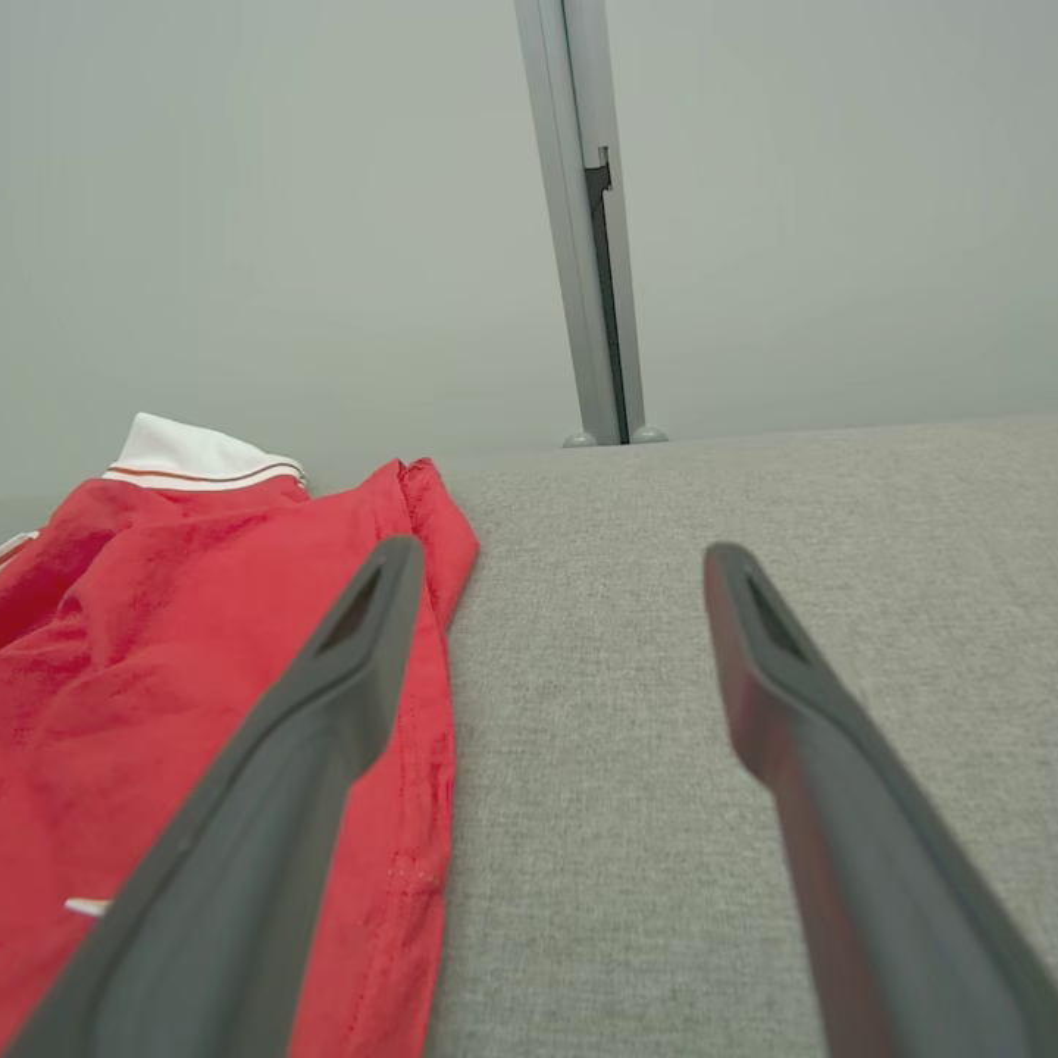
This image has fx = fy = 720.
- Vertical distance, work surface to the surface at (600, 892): 0 centimeters
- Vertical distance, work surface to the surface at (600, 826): 0 centimeters
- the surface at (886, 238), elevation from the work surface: 3 centimeters
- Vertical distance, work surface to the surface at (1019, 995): 12 centimeters
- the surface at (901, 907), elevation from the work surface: 11 centimeters
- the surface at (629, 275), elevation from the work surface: 2 centimeters
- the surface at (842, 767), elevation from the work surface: 12 centimeters
